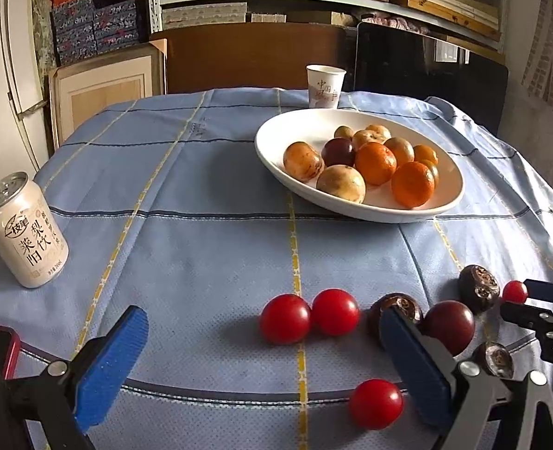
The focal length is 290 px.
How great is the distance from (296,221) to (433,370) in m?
0.204

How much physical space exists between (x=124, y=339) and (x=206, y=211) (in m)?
0.193

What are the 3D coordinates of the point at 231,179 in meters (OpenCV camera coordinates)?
(-0.049, -0.050, 0.311)

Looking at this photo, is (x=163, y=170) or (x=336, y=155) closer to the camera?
(x=336, y=155)

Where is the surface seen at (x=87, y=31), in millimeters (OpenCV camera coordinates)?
(-941, -996, 955)

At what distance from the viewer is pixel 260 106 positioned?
0.510 meters

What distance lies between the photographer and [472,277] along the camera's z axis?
0.631 feet

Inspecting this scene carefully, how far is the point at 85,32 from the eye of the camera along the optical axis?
953 mm

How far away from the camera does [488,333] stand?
0.173 m

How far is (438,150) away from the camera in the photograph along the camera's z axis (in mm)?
338

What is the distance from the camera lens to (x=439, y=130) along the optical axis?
0.492 m

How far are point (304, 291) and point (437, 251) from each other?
13.9 centimetres

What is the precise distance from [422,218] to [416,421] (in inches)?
6.84

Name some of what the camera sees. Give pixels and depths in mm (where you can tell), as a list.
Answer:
- white oval plate (450, 197)
- paper cup (325, 86): 457 mm
- white drink can (25, 229): 155 mm

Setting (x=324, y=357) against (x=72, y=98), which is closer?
(x=324, y=357)

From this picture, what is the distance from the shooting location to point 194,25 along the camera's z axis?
40.73 inches

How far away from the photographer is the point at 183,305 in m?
0.192

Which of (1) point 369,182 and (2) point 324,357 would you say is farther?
(1) point 369,182
